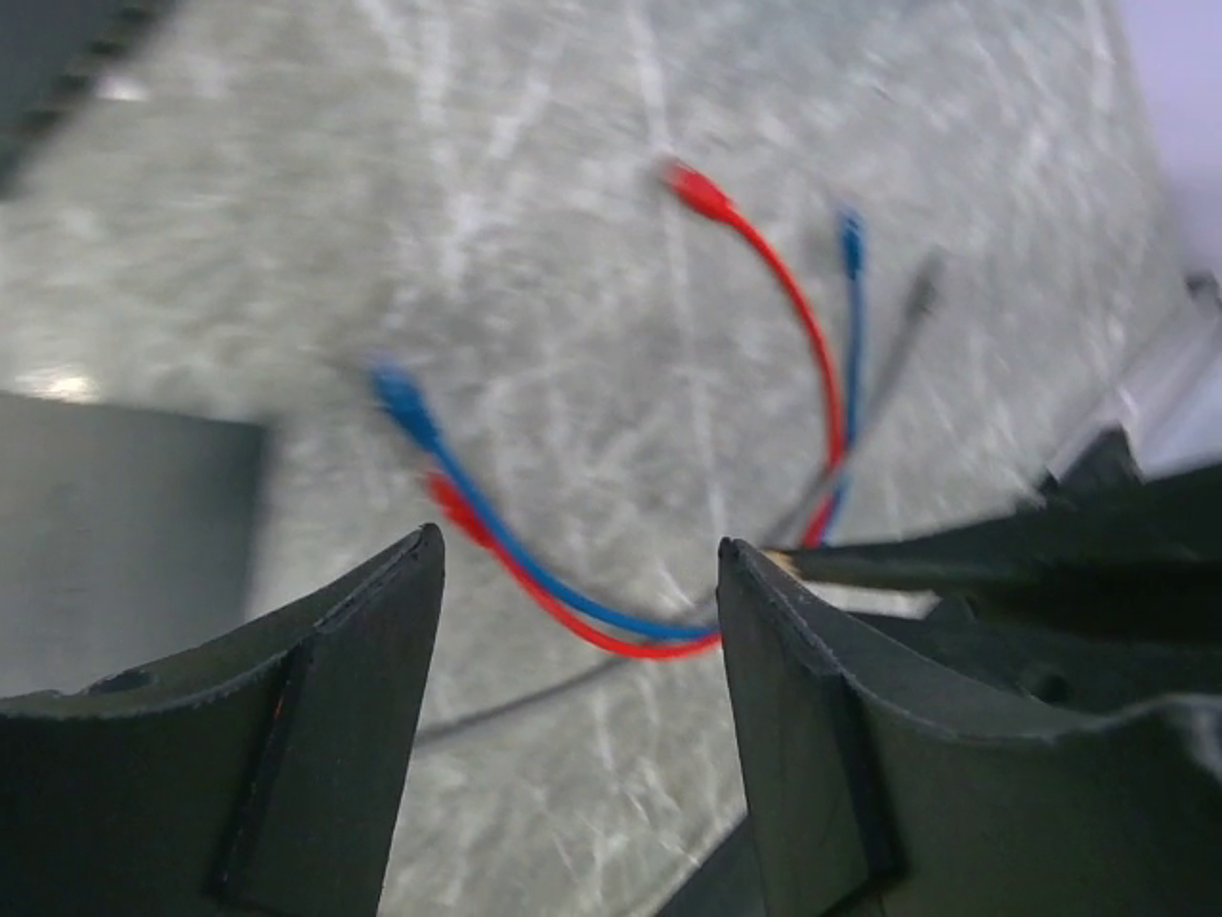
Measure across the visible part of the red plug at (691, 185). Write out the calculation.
True size ≈ 3.9 cm
Opposite edges: (669, 163), (728, 222)
Apparent size = √((728 − 669)² + (222 − 163)²) = 83 px
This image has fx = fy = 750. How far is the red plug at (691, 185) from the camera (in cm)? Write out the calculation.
Distance from the camera = focal length × true size / apparent size = 750 × 3.9 / 83 = 35.2 cm
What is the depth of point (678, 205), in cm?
35.2
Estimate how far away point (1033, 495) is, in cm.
50.9
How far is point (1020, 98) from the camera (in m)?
0.477
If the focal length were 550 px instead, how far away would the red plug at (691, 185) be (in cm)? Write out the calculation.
Distance from the camera = focal length × true size / apparent size = 550 × 3.9 / 83 = 25.8 cm
